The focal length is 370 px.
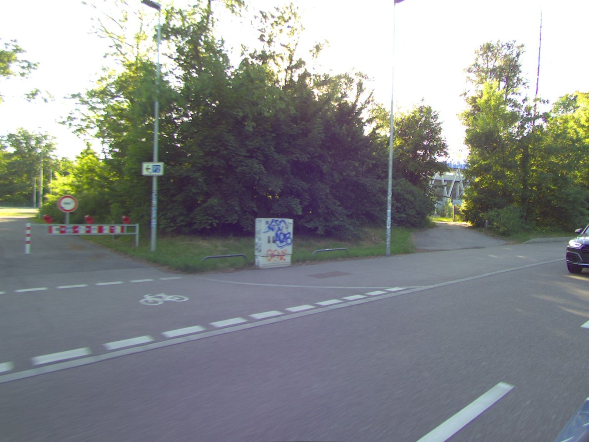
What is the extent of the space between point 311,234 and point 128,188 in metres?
9.08

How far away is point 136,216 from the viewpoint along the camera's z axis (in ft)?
57.9

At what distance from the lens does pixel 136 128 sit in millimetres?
13912

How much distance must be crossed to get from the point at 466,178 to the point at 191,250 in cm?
2919

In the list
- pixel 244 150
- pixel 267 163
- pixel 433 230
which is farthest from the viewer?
pixel 433 230

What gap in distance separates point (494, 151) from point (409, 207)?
846cm

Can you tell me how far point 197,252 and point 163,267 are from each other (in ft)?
7.89

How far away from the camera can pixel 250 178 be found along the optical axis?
1502 centimetres

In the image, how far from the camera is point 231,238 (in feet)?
50.2

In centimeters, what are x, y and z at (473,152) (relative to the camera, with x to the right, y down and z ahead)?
(1488, -545, 2981)

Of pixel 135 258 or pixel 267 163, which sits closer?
pixel 135 258

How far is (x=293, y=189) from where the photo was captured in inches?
660

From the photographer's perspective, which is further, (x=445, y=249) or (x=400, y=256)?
(x=445, y=249)

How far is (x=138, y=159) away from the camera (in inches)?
597

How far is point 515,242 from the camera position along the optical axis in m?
22.5

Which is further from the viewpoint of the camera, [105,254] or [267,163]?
[267,163]

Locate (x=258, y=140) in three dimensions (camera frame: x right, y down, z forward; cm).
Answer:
(-151, -332, 1563)

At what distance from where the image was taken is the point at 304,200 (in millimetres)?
20314

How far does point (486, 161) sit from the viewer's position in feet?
97.9

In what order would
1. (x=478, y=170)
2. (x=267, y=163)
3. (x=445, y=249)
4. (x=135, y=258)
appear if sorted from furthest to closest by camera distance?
(x=478, y=170)
(x=445, y=249)
(x=267, y=163)
(x=135, y=258)

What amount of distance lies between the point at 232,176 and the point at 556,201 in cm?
2669

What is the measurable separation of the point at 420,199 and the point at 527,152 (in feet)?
31.1

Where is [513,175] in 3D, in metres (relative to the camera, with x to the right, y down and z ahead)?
(17.28, -3.41, 28.31)
